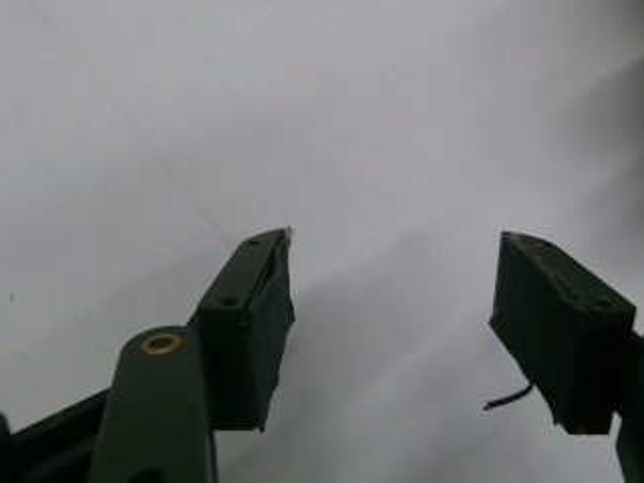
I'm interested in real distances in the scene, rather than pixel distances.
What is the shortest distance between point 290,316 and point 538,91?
0.455 feet

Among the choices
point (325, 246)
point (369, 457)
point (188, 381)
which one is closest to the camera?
point (188, 381)

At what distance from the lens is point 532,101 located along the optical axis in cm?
17.2

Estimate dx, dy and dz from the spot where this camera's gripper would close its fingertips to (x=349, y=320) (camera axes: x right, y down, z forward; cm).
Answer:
(-1.1, 1.5, 1.3)

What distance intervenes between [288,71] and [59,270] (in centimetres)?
10.2

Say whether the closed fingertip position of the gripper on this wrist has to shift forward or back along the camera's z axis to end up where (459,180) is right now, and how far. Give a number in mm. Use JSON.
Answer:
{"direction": "forward", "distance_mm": 38}

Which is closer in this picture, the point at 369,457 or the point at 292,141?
the point at 369,457

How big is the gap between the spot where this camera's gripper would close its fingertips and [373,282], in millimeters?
19

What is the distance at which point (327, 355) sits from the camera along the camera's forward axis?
0.395 ft

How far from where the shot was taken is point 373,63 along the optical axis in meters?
0.17

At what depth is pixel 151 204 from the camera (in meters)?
0.14

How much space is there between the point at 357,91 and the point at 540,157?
0.07 m

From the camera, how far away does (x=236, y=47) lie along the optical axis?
17.0 centimetres

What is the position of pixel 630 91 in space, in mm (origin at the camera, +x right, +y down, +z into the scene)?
(135, -66, 180)

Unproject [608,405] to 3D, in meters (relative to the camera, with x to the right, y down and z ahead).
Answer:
(0.048, 0.028, 0.069)

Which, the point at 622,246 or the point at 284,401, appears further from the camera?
the point at 622,246

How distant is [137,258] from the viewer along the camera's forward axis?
0.13 metres

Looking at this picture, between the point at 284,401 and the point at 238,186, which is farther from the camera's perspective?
the point at 238,186

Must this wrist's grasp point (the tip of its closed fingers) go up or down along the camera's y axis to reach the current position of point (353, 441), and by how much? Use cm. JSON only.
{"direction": "down", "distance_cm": 4.4}

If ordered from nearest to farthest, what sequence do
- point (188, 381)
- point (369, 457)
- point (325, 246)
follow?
point (188, 381) < point (369, 457) < point (325, 246)

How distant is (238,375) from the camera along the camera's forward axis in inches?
2.89

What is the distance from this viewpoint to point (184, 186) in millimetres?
140

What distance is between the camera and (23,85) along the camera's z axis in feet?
0.50

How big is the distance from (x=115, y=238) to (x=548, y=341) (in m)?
0.12

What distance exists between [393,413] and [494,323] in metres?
0.04

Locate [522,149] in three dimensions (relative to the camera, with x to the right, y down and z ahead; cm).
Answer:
(7.6, -3.5, 15.9)

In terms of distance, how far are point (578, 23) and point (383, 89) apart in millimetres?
113
